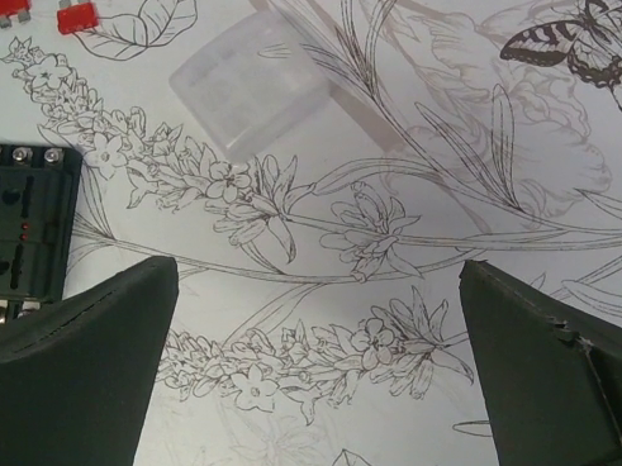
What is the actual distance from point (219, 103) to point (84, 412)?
15.5 cm

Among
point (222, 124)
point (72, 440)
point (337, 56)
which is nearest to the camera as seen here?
point (72, 440)

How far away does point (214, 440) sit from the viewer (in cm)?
22.3

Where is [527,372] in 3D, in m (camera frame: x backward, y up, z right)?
(-0.103, -0.029, 0.045)

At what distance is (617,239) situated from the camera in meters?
0.23

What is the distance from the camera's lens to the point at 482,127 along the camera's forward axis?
0.24 metres

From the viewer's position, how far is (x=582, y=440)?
8.2 centimetres

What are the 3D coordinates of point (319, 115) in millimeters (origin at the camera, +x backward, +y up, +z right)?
(-241, 57, 4)

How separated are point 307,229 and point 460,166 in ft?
0.26

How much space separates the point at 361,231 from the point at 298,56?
8.7 cm

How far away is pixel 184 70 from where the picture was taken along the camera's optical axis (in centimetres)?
22.8

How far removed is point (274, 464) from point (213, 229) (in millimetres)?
107

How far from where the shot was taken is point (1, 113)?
0.25 metres

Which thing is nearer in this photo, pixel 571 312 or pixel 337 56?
pixel 571 312

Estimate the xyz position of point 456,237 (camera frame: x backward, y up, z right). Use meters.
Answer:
(-0.230, -0.002, 0.068)

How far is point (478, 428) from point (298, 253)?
0.363 ft

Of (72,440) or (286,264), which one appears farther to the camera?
(286,264)

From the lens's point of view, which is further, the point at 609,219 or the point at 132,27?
the point at 132,27

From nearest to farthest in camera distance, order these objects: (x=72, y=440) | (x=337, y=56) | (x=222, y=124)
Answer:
1. (x=72, y=440)
2. (x=222, y=124)
3. (x=337, y=56)

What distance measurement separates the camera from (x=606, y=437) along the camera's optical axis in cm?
7.4

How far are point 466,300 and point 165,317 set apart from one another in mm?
87

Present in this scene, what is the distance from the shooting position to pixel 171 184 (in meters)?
0.24

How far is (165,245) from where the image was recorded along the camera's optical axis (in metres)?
0.23
